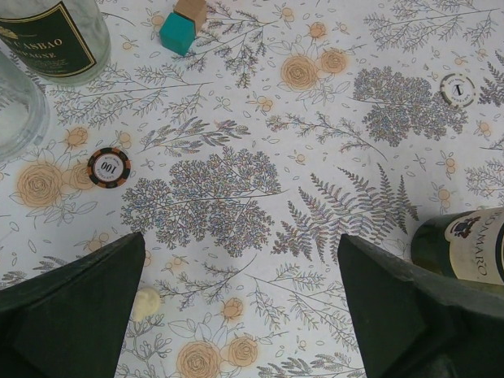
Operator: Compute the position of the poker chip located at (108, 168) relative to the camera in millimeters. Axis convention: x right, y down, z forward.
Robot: (-129, -29, 329)
